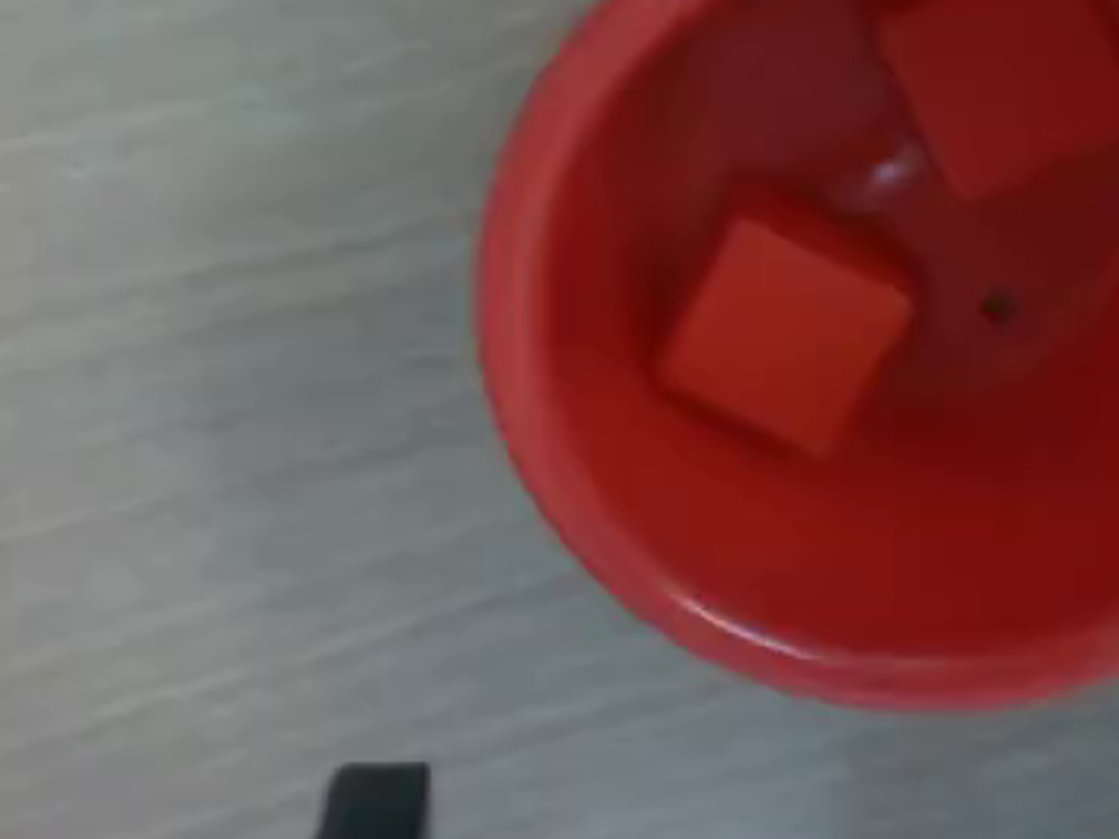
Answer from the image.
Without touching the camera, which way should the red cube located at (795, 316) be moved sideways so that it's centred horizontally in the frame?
left
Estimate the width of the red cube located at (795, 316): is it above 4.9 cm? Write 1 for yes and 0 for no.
0
